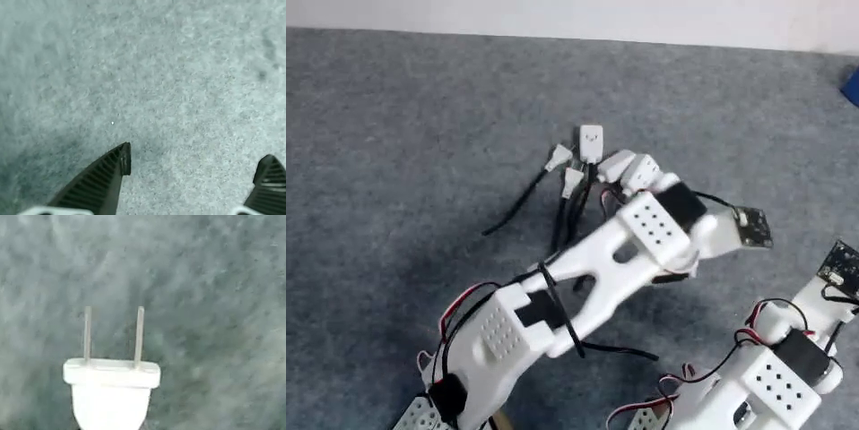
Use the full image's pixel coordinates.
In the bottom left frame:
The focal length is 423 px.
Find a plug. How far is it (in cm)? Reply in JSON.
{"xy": [112, 395], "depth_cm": 11.7}
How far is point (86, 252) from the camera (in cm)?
15.1
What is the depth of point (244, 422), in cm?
17.9
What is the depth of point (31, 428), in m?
0.184
